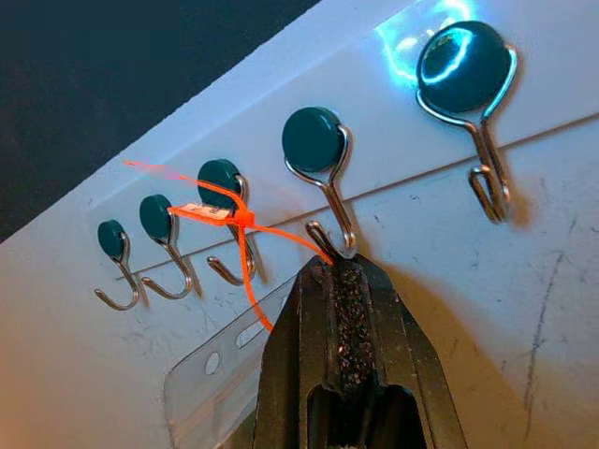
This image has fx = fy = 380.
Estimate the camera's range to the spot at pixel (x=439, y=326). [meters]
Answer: Looks like 0.102 m.
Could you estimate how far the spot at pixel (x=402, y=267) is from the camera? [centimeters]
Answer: About 10.4 cm from the camera.
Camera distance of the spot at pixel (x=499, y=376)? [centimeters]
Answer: That's 10.2 cm.
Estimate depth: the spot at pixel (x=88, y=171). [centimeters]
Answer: Depth: 18.9 cm.
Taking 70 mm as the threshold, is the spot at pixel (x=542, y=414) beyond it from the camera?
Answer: Yep
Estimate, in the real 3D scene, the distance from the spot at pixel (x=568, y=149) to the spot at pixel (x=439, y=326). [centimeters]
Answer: They're about 5.3 cm apart.
